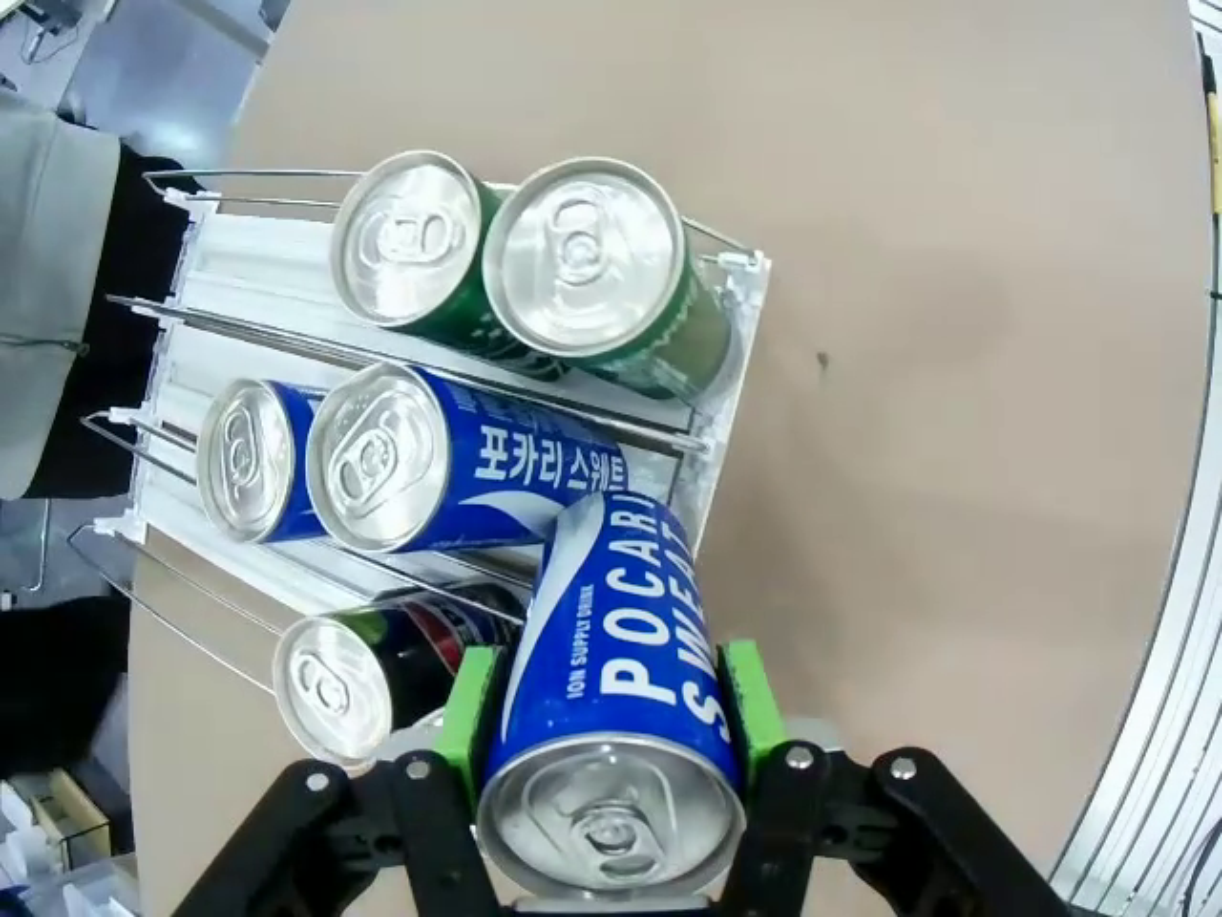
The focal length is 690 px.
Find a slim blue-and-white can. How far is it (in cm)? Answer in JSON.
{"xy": [256, 425], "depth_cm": 19.6}
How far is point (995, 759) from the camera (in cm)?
26.1
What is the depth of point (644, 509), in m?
0.206
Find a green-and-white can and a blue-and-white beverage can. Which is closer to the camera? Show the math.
Green-and-white can: at (592, 277), depth ≈ 16.5 cm
Blue-and-white beverage can: at (608, 797), depth ≈ 10.7 cm
Comparison: 10.7 < 16.5
Answer: blue-and-white beverage can
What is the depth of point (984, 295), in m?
0.268
